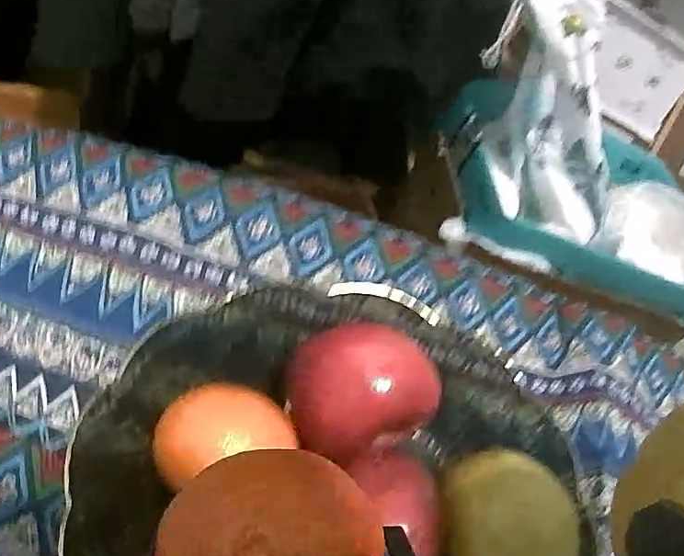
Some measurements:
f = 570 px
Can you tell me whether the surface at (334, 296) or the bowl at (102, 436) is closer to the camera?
The bowl at (102, 436).
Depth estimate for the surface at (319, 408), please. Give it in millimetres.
About 242 millimetres.
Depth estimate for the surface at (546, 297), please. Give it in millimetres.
About 395 millimetres.
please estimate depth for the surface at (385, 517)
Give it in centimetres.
About 20.2 centimetres.
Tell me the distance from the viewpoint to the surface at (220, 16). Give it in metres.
About 0.460 metres.
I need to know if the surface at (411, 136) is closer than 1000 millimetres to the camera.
Yes.
